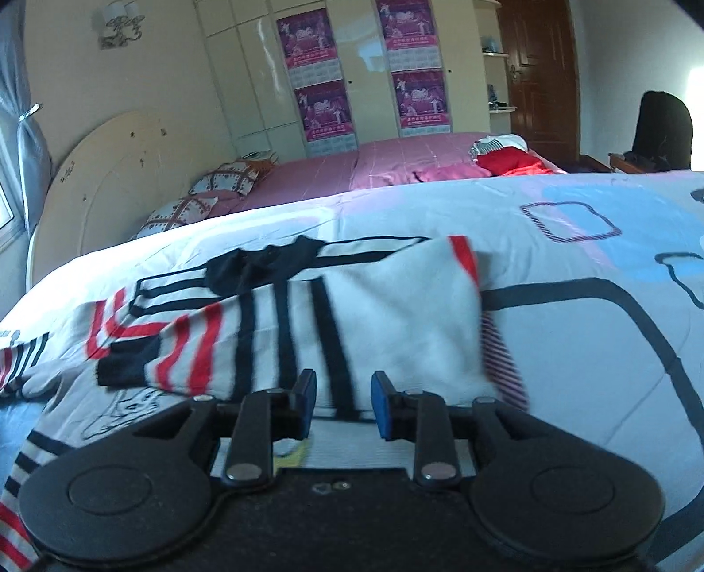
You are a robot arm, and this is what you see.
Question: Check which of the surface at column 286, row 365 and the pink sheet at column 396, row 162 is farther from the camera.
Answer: the pink sheet at column 396, row 162

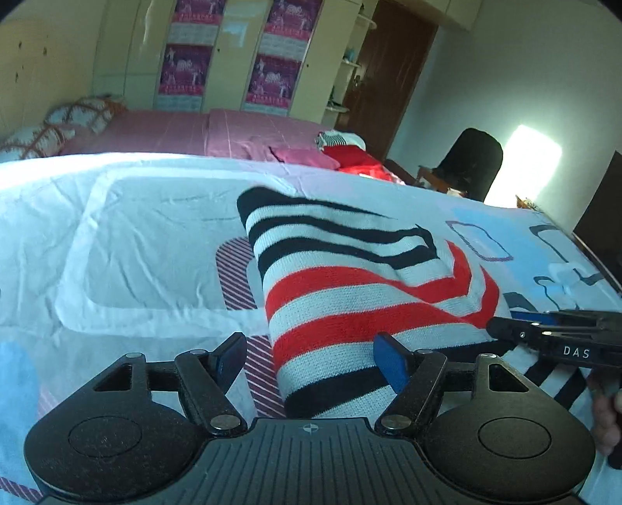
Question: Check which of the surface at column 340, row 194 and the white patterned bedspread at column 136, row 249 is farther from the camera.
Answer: the surface at column 340, row 194

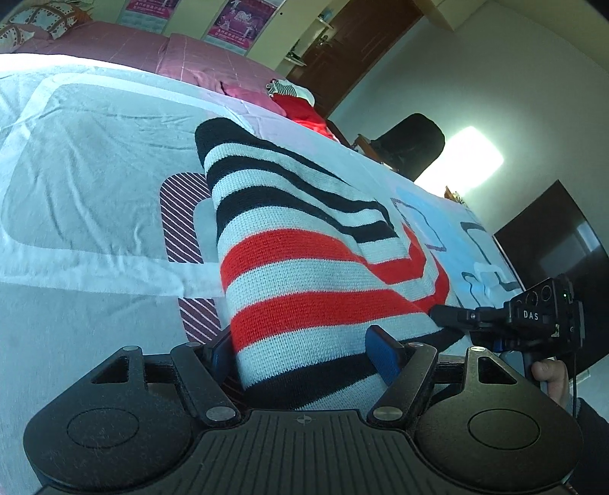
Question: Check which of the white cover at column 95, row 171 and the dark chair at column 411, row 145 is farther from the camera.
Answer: the dark chair

